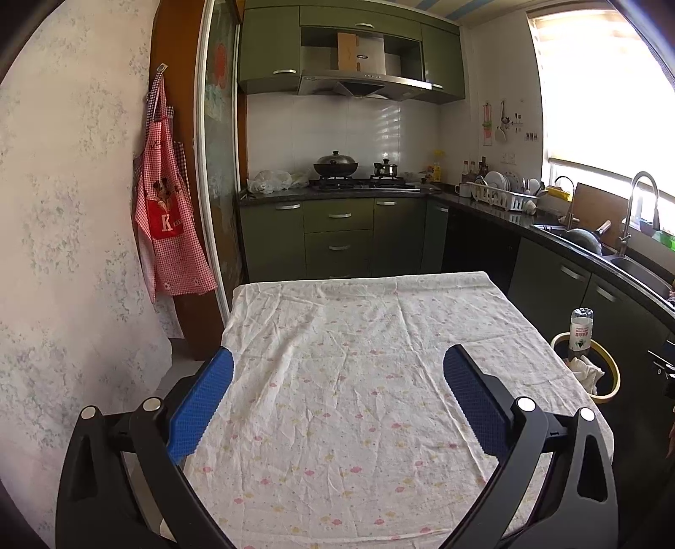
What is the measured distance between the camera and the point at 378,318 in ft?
1.60

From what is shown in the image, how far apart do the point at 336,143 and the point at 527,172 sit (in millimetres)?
1466

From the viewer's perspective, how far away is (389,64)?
164.4cm

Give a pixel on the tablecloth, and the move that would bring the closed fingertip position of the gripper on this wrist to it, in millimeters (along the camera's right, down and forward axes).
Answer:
(338, 380), offset (5, 110, 218)

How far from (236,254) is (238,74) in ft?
4.04

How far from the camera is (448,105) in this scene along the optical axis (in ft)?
5.79

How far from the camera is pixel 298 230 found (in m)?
1.63

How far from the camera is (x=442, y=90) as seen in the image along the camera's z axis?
148.2 centimetres

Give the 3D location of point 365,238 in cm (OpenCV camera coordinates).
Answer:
(20.8, -26.8, 173.1)

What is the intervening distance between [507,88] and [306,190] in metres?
1.70

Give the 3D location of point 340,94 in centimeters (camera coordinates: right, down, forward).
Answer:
(4.5, -149.8, 172.9)

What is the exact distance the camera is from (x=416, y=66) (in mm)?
1458

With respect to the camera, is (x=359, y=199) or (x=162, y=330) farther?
(x=359, y=199)

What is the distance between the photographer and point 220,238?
113.6 cm

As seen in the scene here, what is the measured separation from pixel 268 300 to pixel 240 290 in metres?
0.07

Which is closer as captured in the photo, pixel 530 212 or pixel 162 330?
pixel 162 330

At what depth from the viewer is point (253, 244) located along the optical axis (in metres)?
1.61

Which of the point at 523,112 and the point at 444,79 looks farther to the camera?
the point at 444,79
